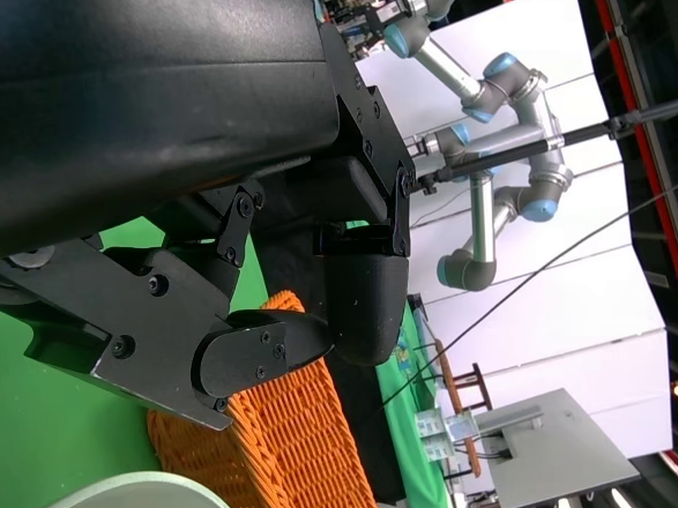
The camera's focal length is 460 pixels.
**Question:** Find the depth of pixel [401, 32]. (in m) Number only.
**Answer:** 1.409

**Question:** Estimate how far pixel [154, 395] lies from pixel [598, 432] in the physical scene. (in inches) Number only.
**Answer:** 59.8

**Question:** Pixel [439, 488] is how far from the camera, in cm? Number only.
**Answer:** 92.8

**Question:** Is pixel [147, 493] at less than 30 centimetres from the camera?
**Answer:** Yes.

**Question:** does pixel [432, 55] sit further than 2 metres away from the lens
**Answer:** No.

